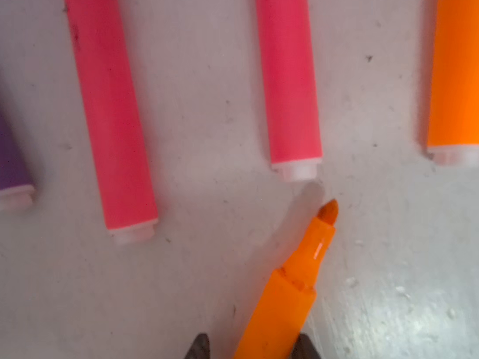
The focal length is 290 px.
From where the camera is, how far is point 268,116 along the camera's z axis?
0.086 metres

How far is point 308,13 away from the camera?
8.6 cm

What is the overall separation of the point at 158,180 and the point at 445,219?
9.4cm

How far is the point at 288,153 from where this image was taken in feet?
0.272

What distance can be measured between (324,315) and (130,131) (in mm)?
84

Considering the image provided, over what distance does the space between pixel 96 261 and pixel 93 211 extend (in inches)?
0.64

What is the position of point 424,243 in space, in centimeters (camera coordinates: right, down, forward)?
(5.9, 1.9, 9.1)

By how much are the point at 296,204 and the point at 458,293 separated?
58mm

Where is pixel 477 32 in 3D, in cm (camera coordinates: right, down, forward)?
(6.4, -3.7, 7.7)

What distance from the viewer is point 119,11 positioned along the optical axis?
95 millimetres

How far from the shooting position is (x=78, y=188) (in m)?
0.102

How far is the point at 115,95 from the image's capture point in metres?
0.090

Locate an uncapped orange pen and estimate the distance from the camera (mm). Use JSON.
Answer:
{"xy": [268, 337], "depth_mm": 82}

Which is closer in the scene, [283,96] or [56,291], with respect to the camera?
[283,96]

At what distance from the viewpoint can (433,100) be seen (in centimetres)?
8.3

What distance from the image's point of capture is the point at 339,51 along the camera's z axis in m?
0.091
